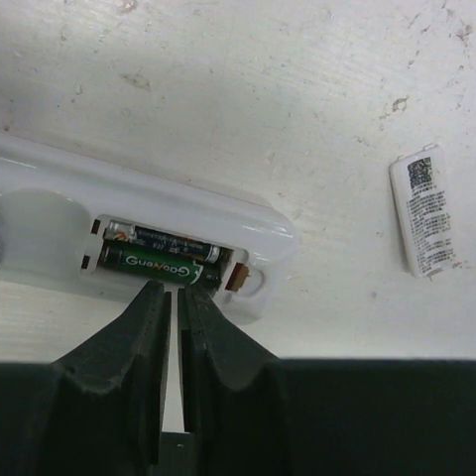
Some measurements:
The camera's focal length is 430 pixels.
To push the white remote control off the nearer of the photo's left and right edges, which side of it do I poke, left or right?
right
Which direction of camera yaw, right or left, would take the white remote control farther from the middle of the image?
right
